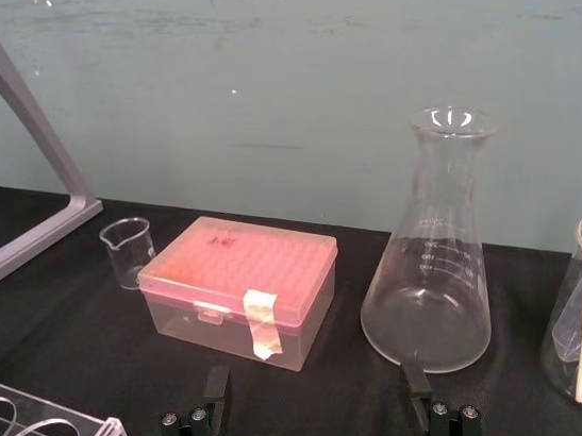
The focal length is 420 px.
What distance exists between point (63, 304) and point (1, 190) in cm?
28.5

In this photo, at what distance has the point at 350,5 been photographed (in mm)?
551

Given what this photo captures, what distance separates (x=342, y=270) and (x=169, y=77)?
495 millimetres

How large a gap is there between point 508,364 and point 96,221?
1.327 ft

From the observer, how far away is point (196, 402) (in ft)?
0.816

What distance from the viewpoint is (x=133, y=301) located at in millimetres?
333

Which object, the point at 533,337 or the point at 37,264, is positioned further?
the point at 37,264

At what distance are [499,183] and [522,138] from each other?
0.071 metres

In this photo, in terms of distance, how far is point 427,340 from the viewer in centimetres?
24.9

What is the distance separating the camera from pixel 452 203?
0.223 meters

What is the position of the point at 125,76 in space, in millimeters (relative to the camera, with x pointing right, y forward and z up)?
(-280, 712, 240)

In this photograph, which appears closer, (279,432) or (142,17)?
(279,432)

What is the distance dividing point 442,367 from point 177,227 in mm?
286

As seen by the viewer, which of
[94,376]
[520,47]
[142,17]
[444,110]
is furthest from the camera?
[142,17]

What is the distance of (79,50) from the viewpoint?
2.340ft

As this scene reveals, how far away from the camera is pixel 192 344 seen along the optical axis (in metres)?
0.290

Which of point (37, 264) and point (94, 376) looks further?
point (37, 264)

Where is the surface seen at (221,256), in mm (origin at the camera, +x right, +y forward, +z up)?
(-48, 293, -27)

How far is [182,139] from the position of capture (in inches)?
29.24

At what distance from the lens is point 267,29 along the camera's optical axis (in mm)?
599

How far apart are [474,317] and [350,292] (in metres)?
0.100

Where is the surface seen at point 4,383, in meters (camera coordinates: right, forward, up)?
(-0.189, 0.270, -0.109)

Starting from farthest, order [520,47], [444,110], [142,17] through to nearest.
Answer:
[142,17] > [520,47] > [444,110]
